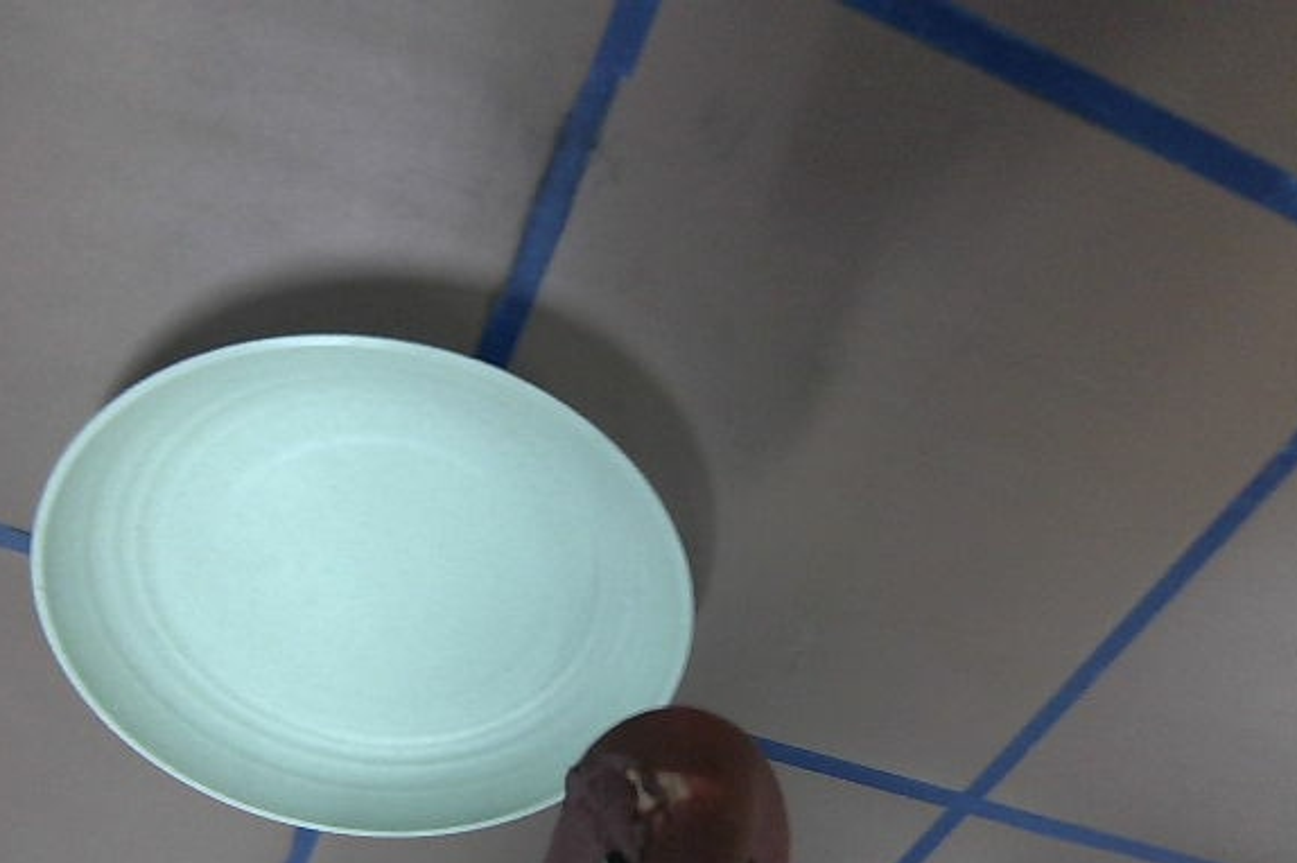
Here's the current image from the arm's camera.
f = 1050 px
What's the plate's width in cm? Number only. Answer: 20.2
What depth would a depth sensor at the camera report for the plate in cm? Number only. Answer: 34.5
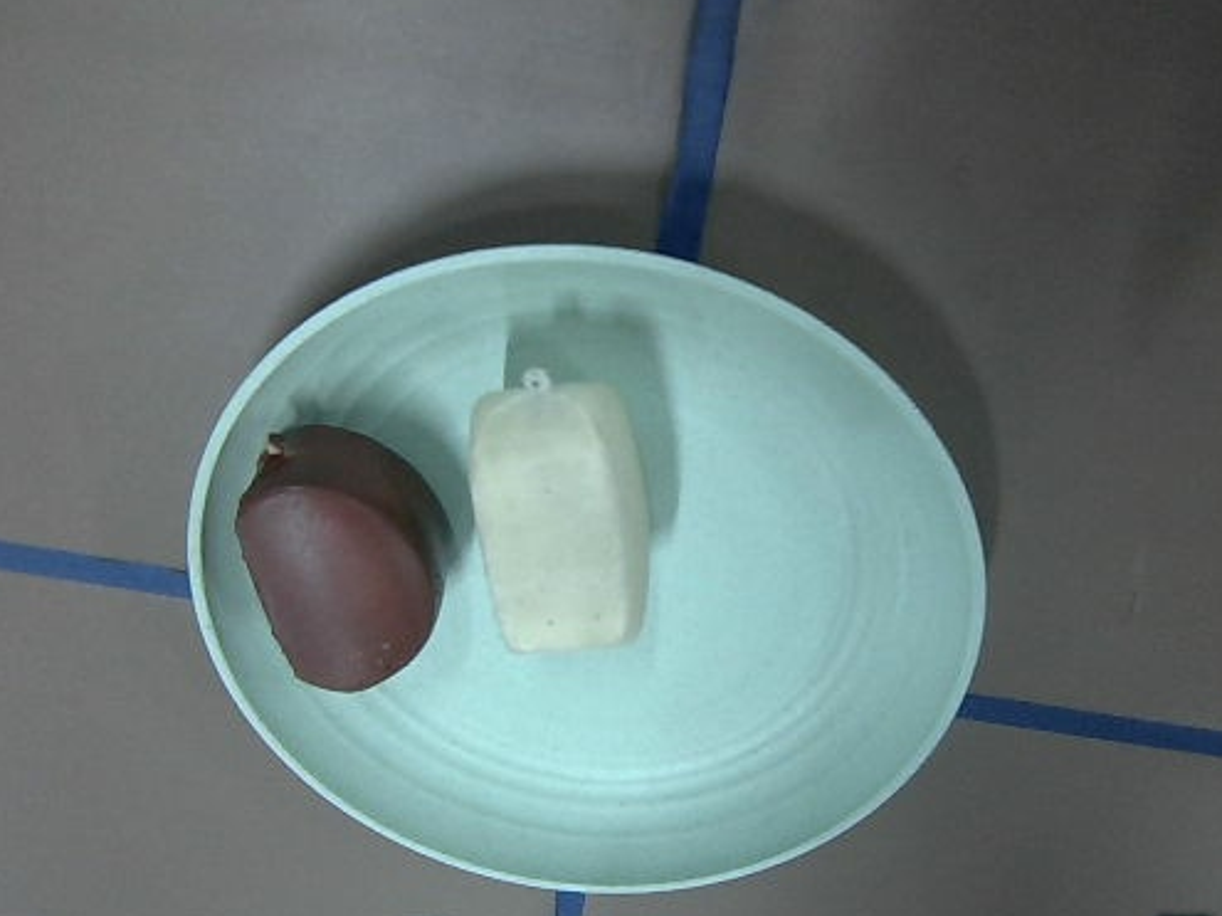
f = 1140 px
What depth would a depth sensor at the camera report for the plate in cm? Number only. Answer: 32.5
